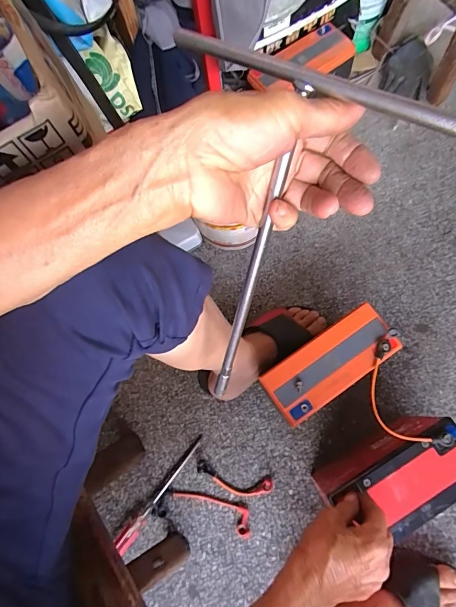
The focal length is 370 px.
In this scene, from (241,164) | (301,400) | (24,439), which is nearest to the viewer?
(241,164)

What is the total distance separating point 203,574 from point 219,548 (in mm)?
41

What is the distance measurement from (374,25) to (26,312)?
3.029 feet

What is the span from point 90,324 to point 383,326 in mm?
390

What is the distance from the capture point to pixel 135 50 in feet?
1.623

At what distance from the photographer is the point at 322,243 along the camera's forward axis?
71.0 cm

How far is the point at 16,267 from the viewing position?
205 mm

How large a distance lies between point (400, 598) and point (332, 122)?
578mm

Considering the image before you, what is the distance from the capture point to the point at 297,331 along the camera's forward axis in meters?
0.626

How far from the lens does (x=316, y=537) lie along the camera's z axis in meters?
0.355

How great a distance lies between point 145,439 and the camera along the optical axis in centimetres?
64.3

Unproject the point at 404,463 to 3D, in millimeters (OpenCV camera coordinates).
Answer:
(210, 191, 446)

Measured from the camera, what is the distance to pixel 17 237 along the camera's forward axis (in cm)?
20.1

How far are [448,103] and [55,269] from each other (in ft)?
2.965

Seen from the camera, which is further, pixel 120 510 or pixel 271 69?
pixel 120 510

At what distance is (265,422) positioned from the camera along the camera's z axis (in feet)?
2.072

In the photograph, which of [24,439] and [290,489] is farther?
[290,489]

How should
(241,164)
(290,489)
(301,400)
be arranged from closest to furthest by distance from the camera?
1. (241,164)
2. (301,400)
3. (290,489)

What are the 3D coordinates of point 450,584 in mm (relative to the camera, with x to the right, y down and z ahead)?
(310, 389, 521)

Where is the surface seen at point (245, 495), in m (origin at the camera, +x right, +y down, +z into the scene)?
(0.029, 0.304, 0.602)

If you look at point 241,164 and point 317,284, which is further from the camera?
point 317,284

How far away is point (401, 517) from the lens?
42.7 centimetres

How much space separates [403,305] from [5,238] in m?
0.640
